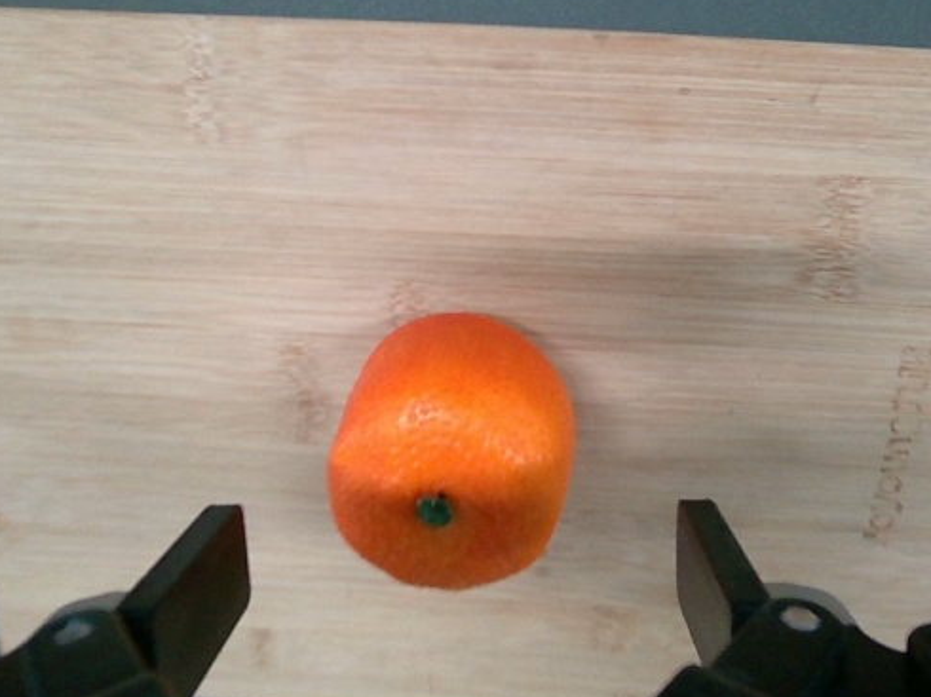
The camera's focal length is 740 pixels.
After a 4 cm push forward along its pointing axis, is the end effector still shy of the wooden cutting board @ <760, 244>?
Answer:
yes
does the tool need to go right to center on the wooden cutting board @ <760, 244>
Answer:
yes
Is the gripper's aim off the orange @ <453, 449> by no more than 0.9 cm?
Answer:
no
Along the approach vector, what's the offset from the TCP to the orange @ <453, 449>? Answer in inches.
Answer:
0.5 in
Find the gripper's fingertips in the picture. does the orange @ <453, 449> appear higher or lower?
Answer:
higher
